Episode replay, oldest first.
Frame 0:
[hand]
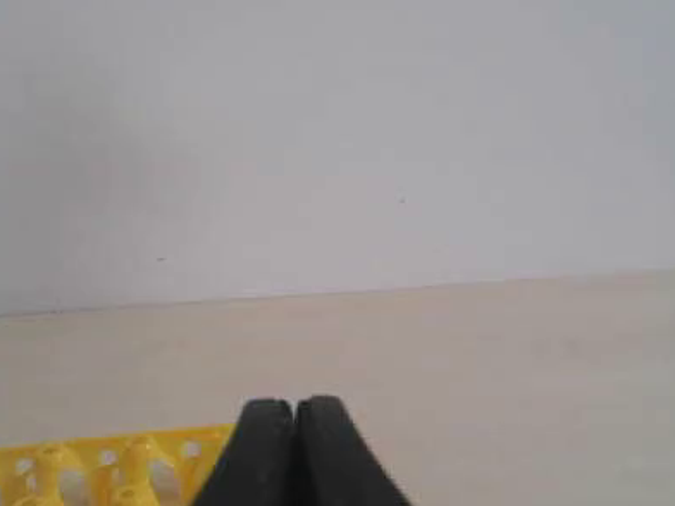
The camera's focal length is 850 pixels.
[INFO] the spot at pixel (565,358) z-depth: 0.602 meters.
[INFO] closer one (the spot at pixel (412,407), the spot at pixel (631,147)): The spot at pixel (412,407).
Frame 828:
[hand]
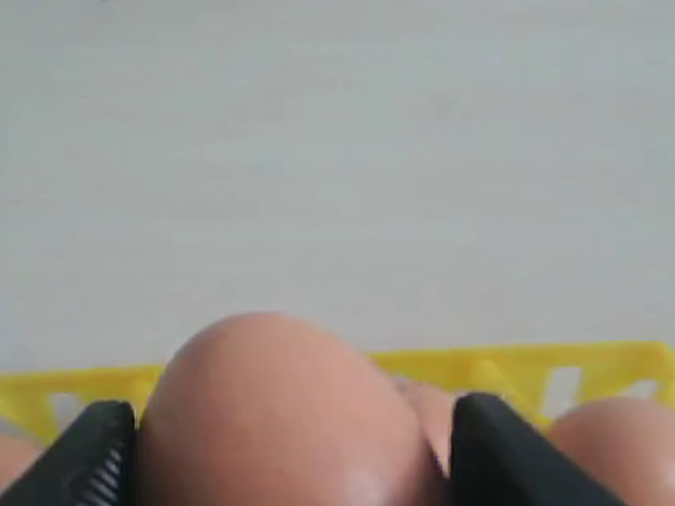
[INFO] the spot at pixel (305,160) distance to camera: 0.337 meters.
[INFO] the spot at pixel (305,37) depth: 0.390 meters.
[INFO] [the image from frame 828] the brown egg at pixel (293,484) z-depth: 0.093 meters.
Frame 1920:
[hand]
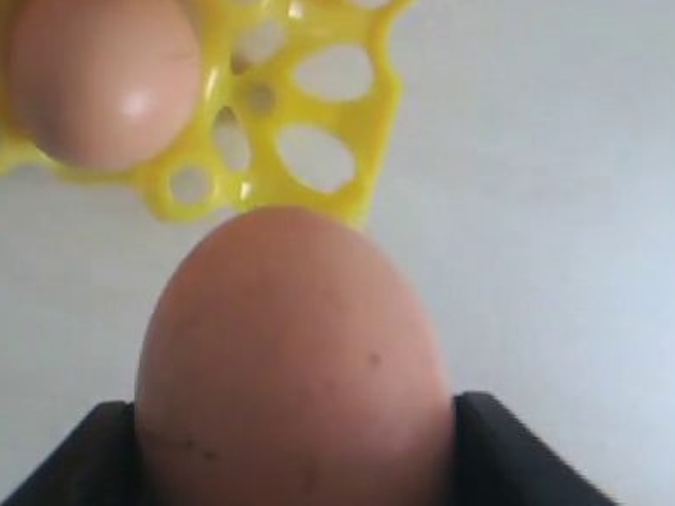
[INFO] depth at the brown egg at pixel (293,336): 0.102 meters.
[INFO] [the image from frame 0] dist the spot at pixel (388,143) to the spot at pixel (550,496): 0.316 meters.
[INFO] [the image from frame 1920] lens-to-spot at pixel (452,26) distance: 0.259 meters.
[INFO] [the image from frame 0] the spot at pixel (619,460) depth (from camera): 0.498 meters.
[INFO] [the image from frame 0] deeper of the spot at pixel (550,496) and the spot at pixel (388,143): The spot at pixel (388,143).
